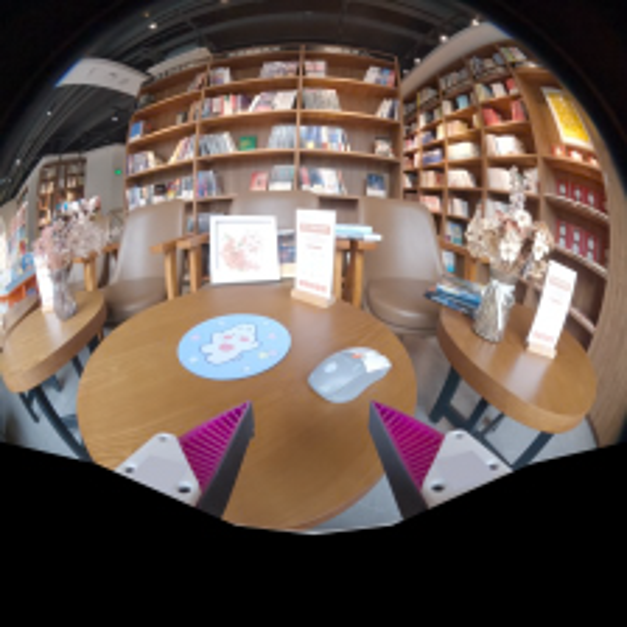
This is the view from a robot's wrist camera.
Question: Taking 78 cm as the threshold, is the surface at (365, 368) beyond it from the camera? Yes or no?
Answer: No

